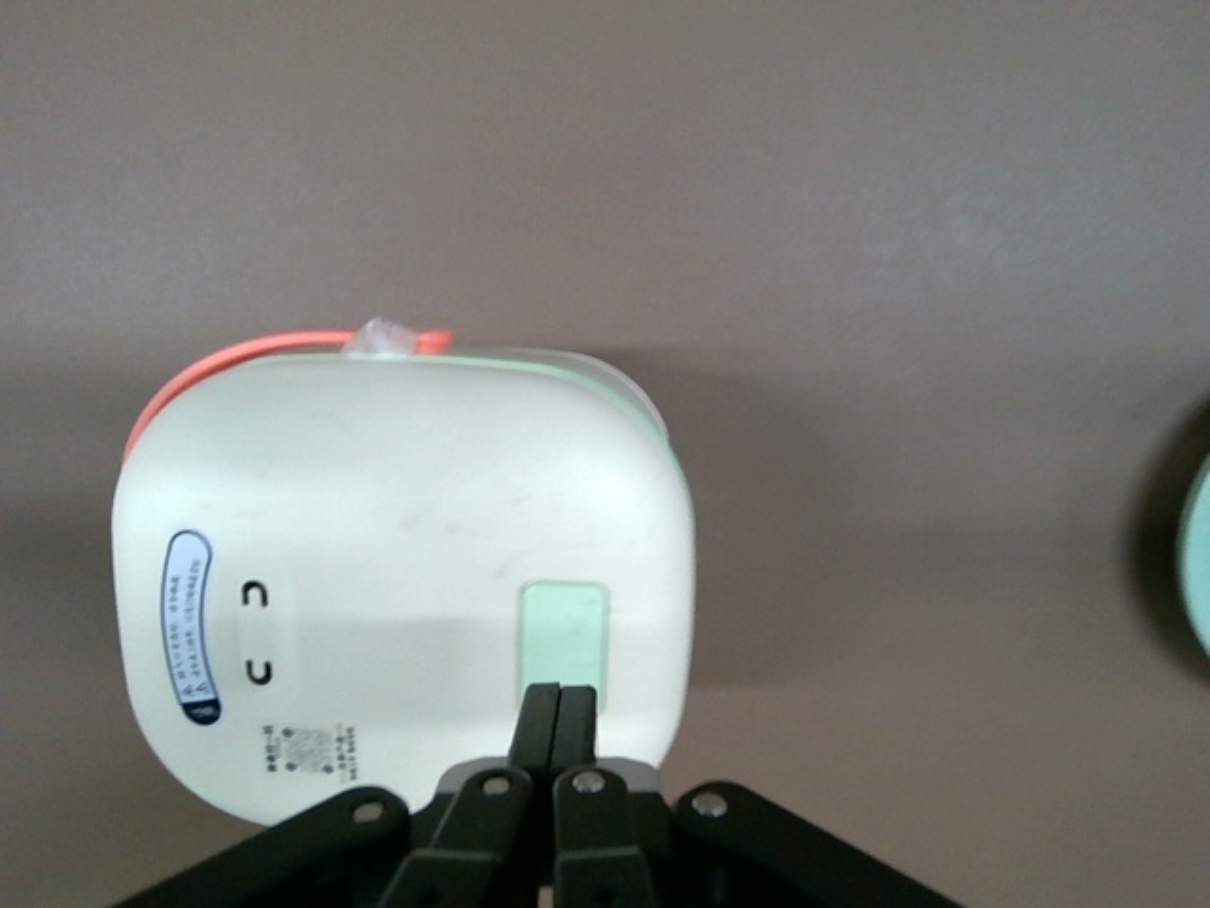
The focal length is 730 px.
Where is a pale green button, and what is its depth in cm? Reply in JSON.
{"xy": [566, 636], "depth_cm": 21.9}
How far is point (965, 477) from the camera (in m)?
0.387
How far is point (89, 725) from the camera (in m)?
0.438
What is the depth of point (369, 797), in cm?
10.7
